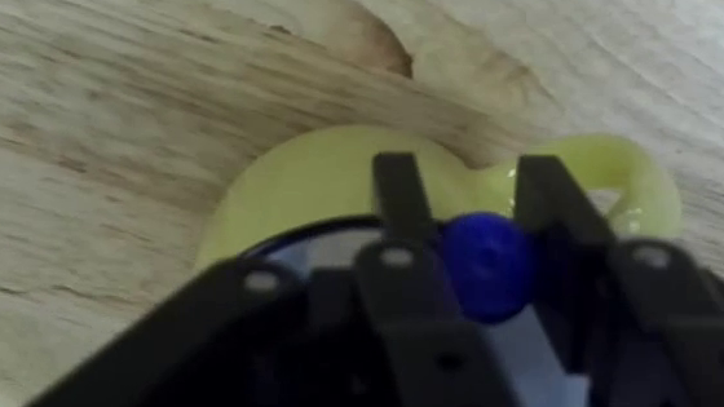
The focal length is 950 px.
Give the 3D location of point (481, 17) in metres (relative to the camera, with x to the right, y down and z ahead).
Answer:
(0.032, -0.050, 0.253)

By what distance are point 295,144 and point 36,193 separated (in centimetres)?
7.5

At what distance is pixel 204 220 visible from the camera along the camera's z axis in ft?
0.88

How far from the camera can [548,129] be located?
0.27 m

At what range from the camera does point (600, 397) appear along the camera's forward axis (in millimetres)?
137

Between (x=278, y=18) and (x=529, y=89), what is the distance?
71mm

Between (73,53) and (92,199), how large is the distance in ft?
0.14

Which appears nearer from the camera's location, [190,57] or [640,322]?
[640,322]

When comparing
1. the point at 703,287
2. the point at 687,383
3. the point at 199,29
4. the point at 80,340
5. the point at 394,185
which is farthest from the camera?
the point at 80,340

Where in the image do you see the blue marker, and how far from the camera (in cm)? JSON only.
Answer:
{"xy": [490, 269], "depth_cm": 15.2}

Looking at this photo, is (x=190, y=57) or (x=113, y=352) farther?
(x=190, y=57)

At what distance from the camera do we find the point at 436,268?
0.421 feet

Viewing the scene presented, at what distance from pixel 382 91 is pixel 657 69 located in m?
0.07

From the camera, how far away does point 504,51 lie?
0.26 metres

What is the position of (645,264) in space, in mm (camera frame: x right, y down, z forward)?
(37, 8, 130)

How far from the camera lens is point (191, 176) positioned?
0.26m

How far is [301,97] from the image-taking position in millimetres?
257

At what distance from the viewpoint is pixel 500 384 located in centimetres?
9.8
